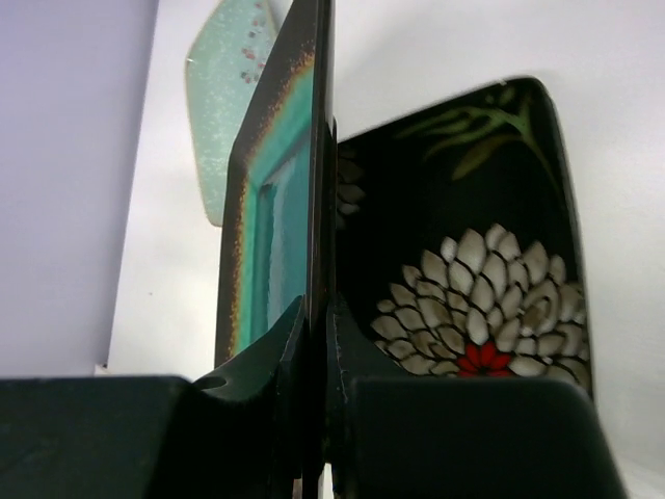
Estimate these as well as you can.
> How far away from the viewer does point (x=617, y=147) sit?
That's 7.2 in.
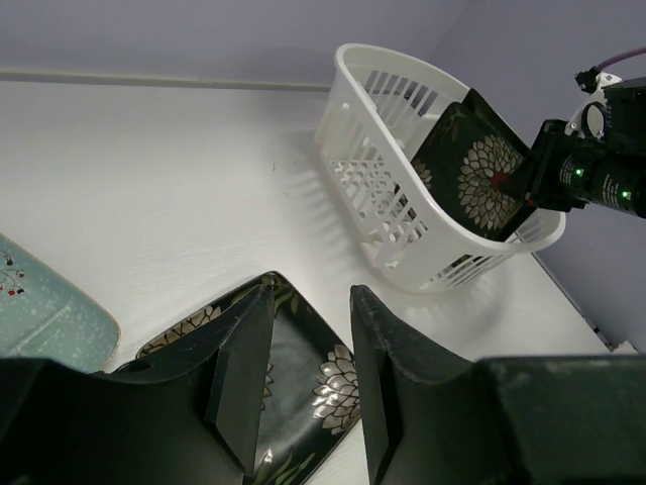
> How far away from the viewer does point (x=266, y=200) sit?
That's 22.2 in.
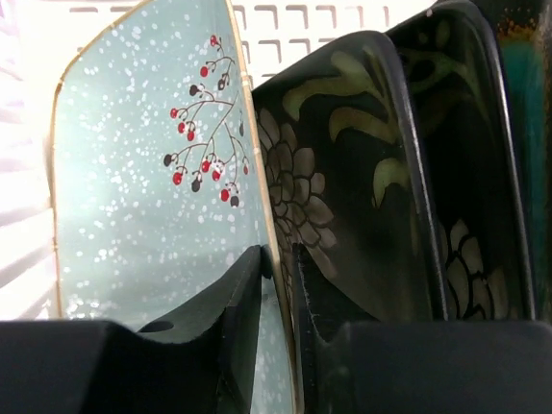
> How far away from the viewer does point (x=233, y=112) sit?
That's 6.2 in.
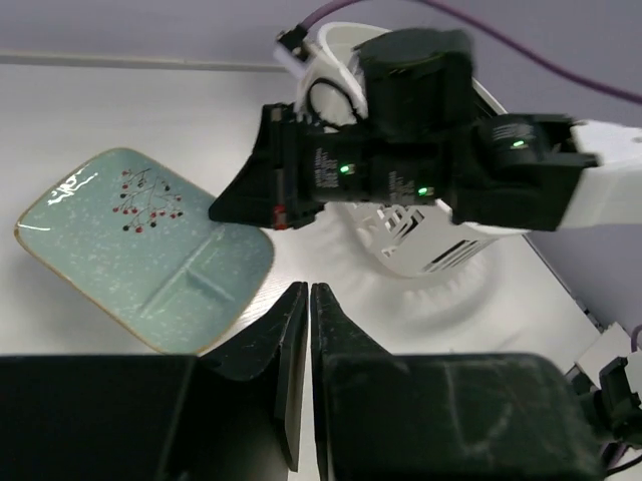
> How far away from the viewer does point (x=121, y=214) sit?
That's 14.1 in.
